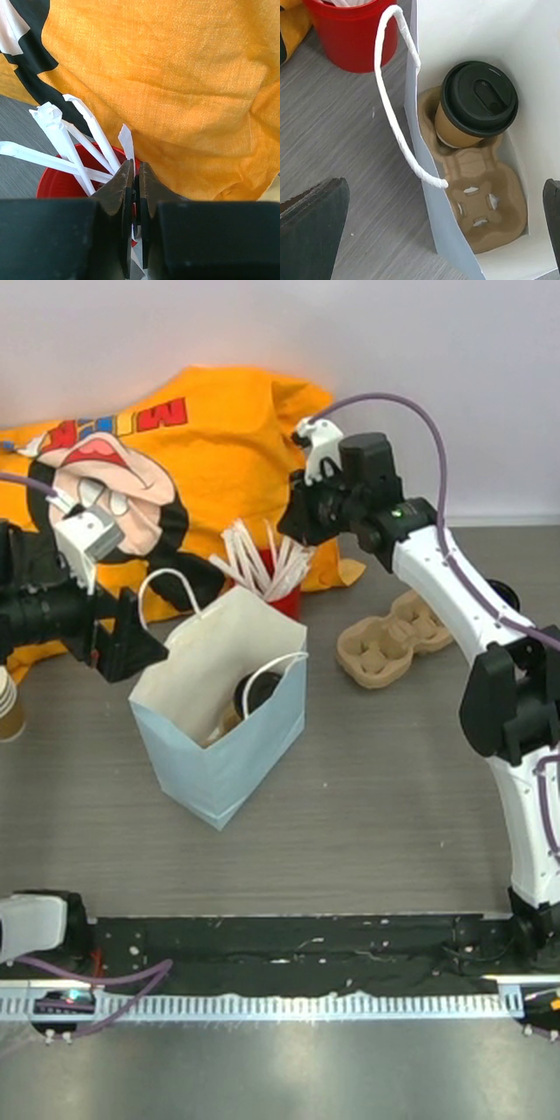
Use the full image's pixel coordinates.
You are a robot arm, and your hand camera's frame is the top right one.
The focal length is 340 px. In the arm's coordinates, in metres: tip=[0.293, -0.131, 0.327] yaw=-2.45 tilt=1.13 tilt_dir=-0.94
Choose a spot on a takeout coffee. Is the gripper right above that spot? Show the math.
Takeout coffee: pixel (477, 100)
Where the gripper would land: (418, 215)
Gap right in the image ≈ 0.053 m
Gap up in the image ≈ 0.111 m
Image right, in the arm's axes = (cos(yaw), sin(yaw)) = (cos(-2.45), sin(-2.45)) = (-0.770, -0.638)
Image up, in the arm's axes = (-sin(yaw), cos(yaw)) = (0.638, -0.770)
Move = gap right × image right + gap up × image up = 0.053 × (-0.770, -0.638) + 0.111 × (0.638, -0.770) = (0.030, -0.119) m
Goal = tip + move = (0.293, -0.131) + (0.030, -0.119) = (0.323, -0.250) m
Distance to move = √(0.030² + (-0.119)²) = 0.123 m
Lined up (within 0.02 m)? 0.123 ≥ 0.02, so no
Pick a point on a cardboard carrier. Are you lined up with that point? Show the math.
Cardboard carrier: pixel (479, 198)
Where the gripper would land: (418, 215)
Gap right in the image ≈ 0.080 m
Gap up in the image ≈ 0.020 m
Image right, in the arm's axes = (cos(yaw), sin(yaw)) = (cos(-2.45), sin(-2.45)) = (-0.770, -0.638)
Image up, in the arm's axes = (-sin(yaw), cos(yaw)) = (0.638, -0.770)
Move = gap right × image right + gap up × image up = 0.080 × (-0.770, -0.638) + 0.020 × (0.638, -0.770) = (-0.049, -0.066) m
Goal = tip + move = (0.293, -0.131) + (-0.049, -0.066) = (0.244, -0.197) m
Distance to move = √((-0.049)² + (-0.066)²) = 0.082 m
Lined up (within 0.02 m)? 0.082 ≥ 0.02, so no
